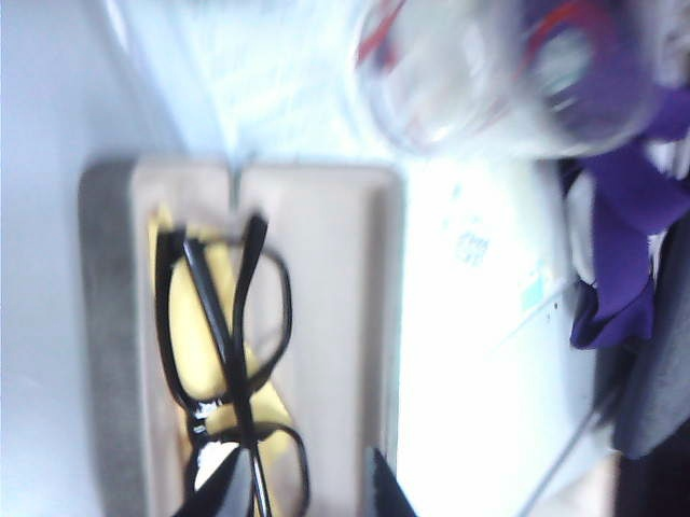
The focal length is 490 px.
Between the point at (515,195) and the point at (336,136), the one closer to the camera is the point at (336,136).
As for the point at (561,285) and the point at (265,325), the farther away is the point at (561,285).
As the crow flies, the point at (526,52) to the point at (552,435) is 276 millimetres.
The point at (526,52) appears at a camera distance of 208 millimetres.
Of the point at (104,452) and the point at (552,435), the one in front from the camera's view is the point at (104,452).
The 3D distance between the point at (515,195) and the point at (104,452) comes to 240 millimetres.
